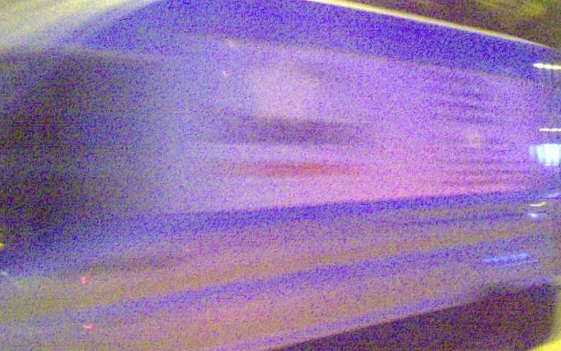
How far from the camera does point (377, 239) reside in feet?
12.4

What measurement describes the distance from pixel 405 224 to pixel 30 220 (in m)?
2.08

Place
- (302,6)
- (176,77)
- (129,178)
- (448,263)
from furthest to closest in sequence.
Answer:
(448,263) → (302,6) → (176,77) → (129,178)

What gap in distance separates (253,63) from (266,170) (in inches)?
18.8

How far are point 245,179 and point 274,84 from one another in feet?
1.53

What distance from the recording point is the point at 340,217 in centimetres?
360

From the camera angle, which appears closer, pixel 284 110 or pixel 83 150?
pixel 83 150

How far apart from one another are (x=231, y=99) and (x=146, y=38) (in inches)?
19.6

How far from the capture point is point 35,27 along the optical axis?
8.56 feet

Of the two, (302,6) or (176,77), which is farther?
(302,6)

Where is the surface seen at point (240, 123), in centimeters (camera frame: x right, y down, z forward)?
(-18, -22, 325)

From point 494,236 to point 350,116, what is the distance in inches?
56.4

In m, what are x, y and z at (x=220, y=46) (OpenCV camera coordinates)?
(-0.27, -0.55, 3.22)

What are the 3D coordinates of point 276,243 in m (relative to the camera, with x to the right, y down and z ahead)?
(-0.02, 0.30, 3.32)

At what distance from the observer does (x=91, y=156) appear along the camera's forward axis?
2664 millimetres

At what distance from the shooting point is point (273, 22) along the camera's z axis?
3.38m

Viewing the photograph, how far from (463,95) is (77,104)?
101 inches

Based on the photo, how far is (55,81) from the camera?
261cm

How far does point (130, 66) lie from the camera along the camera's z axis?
9.43ft

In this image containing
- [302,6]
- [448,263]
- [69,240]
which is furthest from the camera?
[448,263]

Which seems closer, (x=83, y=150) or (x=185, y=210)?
(x=83, y=150)

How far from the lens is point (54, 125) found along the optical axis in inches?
104

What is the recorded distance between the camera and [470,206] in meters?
4.42
